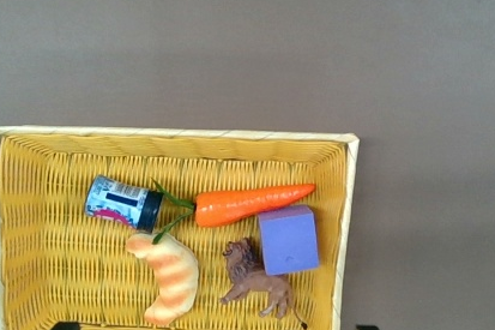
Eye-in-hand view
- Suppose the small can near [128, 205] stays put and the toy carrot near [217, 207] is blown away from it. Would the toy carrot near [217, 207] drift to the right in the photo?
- yes
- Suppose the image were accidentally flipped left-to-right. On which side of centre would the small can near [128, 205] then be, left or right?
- right
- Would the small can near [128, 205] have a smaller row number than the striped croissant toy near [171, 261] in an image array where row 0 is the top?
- yes
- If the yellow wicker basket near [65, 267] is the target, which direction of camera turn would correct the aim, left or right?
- left
